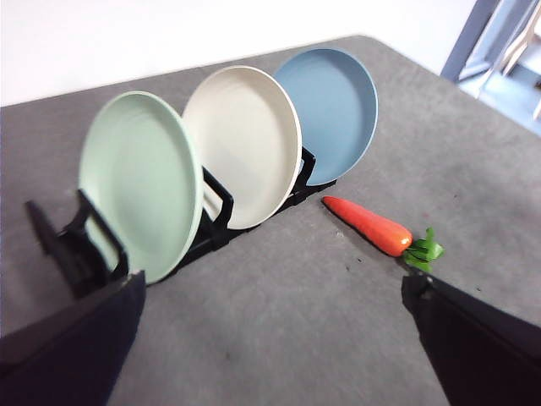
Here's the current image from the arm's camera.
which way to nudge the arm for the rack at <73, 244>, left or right Confirmed: left.
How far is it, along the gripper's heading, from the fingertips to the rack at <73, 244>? It's 28.0 centimetres.
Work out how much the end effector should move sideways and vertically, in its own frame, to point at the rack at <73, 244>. It's 23.1 centimetres to the left and 12.6 centimetres down.
